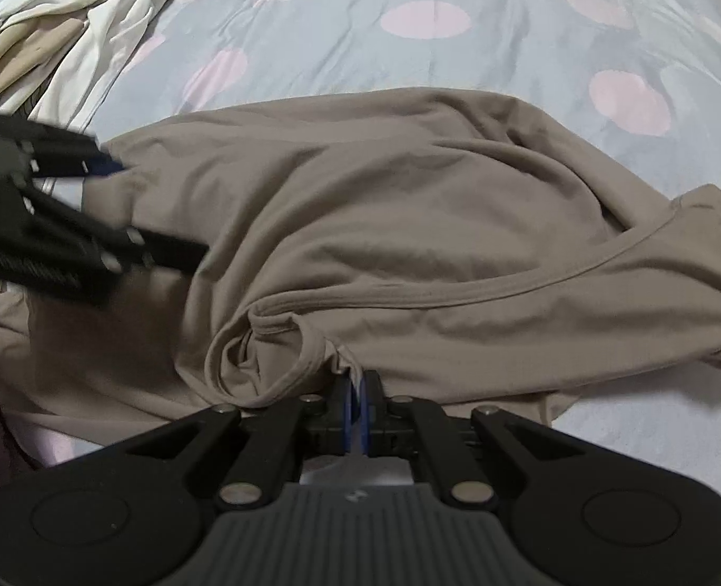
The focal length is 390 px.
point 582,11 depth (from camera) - 24.6 centimeters
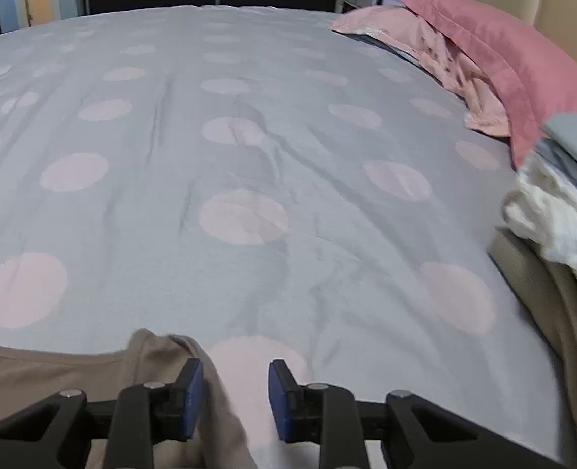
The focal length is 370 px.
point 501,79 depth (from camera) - 54.1 centimeters
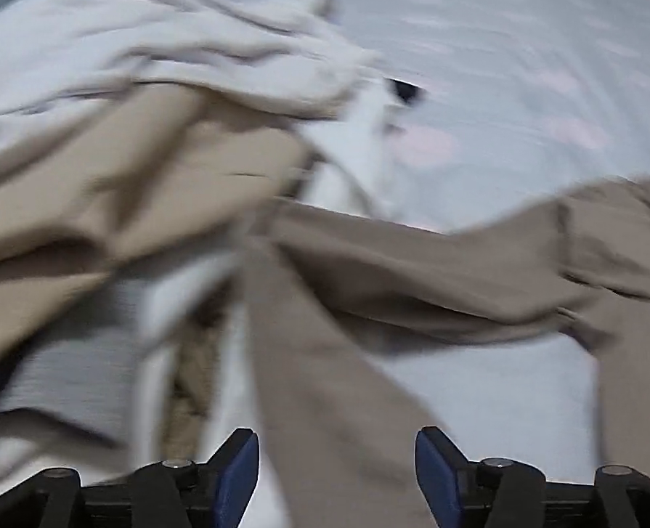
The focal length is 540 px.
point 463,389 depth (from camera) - 28.7 centimeters
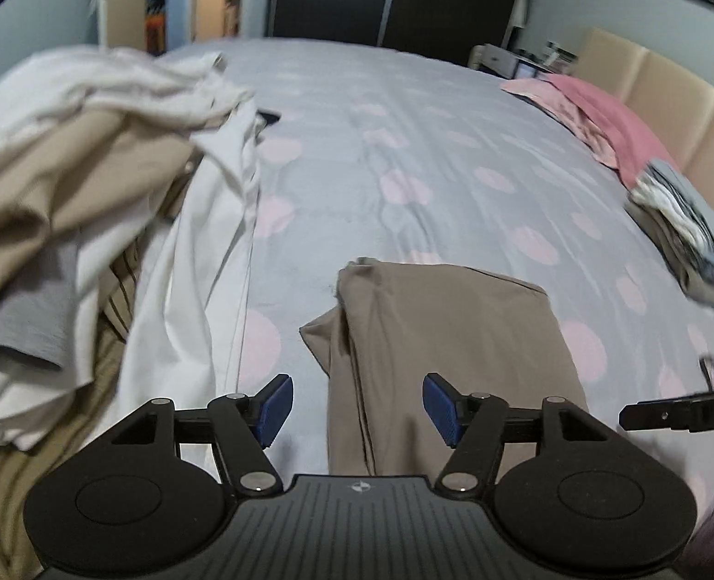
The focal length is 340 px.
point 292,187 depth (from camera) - 36.8 centimeters
